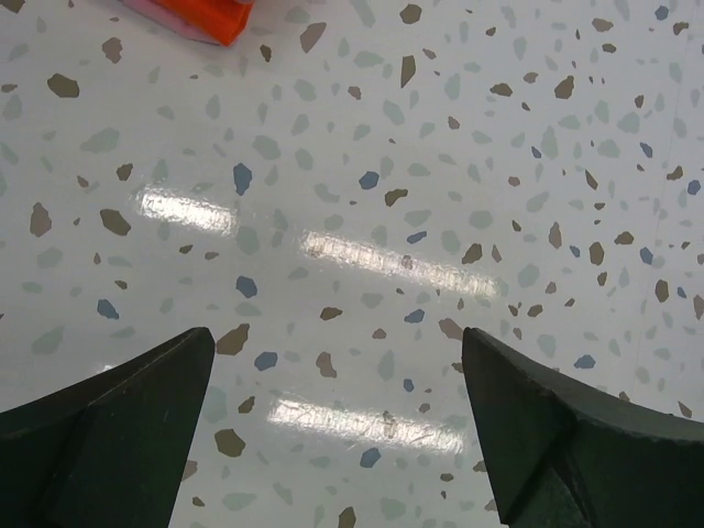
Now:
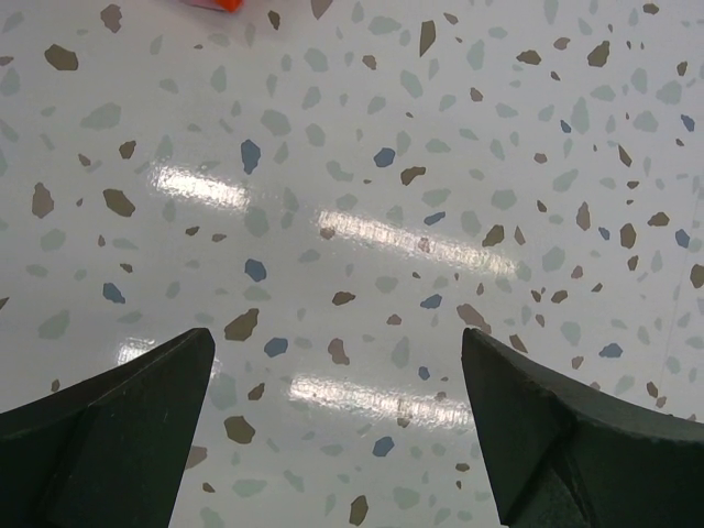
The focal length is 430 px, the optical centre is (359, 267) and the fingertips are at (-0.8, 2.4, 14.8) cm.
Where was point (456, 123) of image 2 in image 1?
[435, 149]
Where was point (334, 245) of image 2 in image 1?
[322, 263]
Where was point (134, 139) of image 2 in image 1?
[131, 162]
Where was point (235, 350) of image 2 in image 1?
[226, 364]
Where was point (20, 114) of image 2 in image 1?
[21, 138]
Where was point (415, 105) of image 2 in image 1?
[397, 132]
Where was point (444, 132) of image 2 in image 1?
[425, 157]
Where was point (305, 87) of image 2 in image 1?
[294, 115]
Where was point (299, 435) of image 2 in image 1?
[288, 447]
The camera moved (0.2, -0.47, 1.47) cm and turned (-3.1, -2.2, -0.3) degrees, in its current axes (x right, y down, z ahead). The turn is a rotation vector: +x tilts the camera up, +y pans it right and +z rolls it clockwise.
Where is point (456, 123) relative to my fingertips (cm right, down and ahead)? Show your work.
Same point in image 1: (435, 149)
Lens distortion: small
With the camera's turn undone = (435, 149) rotated by (3.1, 2.2, 0.3) degrees = (454, 123)
Shift in x = 454 - 456 = -2 px, too small to triangulate
Depth by eye ≈ 29.9 cm
Right of the camera = (x - centre x) × depth / focal length = (456 - 359) × 29.9 / 430 = 6.7 cm
Down from the camera = (y - centre y) × depth / focal length = (123 - 267) × 29.9 / 430 = -10.0 cm
Offset = (right, down, depth) - fingertips = (6.7, -10.0, 29.9) - (-0.8, 2.4, 14.8) = (7.5, -12.4, 15.1) cm
Between the fingers? no
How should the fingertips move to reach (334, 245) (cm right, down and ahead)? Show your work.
Same point in image 1: (322, 263)
Lens distortion: small
With the camera's turn undone = (322, 263) rotated by (3.1, 2.2, 0.3) degrees = (339, 240)
Shift in x = 339 - 334 = 5 px, too small to triangulate
Depth by eye ≈ 28.4 cm
Right of the camera = (x - centre x) × depth / focal length = (334 - 359) × 28.4 / 430 = -1.7 cm
Down from the camera = (y - centre y) × depth / focal length = (245 - 267) × 28.4 / 430 = -1.5 cm
Offset = (right, down, depth) - fingertips = (-1.7, -1.5, 28.4) - (-0.8, 2.4, 14.8) = (-0.9, -3.9, 13.6) cm
Between the fingers? no
